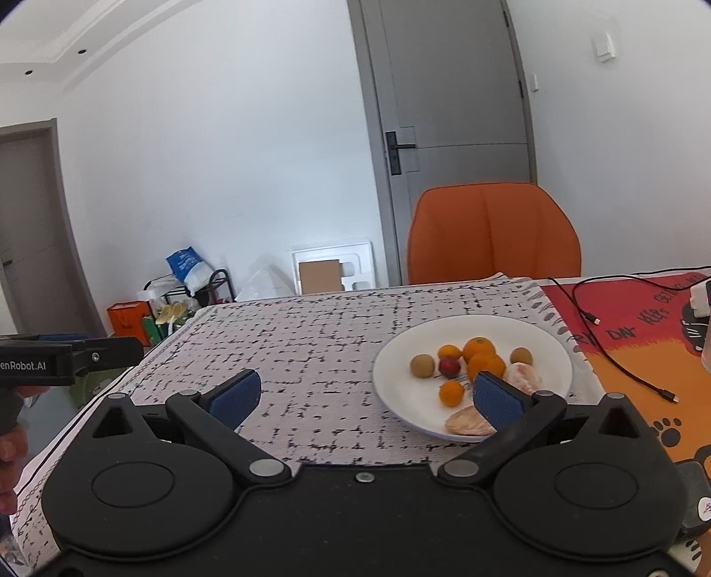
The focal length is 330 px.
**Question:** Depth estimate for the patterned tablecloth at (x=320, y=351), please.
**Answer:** roughly 44.1 cm

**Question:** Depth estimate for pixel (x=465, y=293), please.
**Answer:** roughly 55.0 cm

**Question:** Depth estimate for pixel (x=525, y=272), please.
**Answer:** roughly 81.4 cm

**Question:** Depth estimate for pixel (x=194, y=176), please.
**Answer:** roughly 180.0 cm

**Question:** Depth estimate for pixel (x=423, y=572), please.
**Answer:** roughly 3.3 cm

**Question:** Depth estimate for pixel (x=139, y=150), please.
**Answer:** roughly 174.5 cm

